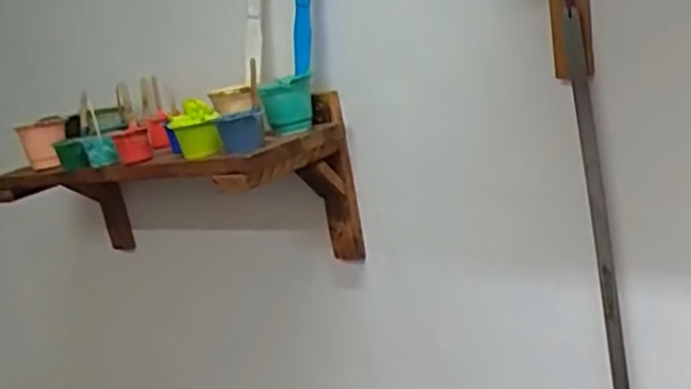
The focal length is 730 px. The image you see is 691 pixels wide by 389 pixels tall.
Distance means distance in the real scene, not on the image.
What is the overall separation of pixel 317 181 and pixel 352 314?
1.426ft

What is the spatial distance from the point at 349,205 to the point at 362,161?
71 mm

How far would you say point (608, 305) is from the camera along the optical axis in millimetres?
859

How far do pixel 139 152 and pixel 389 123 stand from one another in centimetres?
37.6

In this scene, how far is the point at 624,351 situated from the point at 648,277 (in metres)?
0.09

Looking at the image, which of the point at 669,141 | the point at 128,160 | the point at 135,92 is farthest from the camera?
the point at 135,92

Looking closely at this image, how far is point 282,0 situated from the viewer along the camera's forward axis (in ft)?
3.66

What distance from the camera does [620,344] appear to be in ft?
2.83

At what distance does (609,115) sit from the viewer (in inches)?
31.25

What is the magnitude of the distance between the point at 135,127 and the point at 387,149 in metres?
0.37

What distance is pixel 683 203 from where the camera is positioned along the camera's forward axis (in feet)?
2.66

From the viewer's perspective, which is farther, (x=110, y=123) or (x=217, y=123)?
(x=110, y=123)

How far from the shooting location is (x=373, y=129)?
3.570ft

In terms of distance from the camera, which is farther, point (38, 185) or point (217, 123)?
point (38, 185)

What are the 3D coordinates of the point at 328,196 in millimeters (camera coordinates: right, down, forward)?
(-25, 4, 1072)

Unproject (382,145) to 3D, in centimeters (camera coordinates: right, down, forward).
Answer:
(5.6, -7.3, 110.0)

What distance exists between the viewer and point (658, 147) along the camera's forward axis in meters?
0.79

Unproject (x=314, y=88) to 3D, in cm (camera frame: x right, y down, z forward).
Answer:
(-4.6, -15.5, 107.1)

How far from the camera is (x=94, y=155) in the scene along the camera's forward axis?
1104mm

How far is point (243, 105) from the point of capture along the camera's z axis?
1067mm

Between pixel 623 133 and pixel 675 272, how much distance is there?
180 mm

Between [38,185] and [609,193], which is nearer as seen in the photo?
[609,193]

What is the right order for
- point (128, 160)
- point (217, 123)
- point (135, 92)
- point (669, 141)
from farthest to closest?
1. point (135, 92)
2. point (128, 160)
3. point (217, 123)
4. point (669, 141)
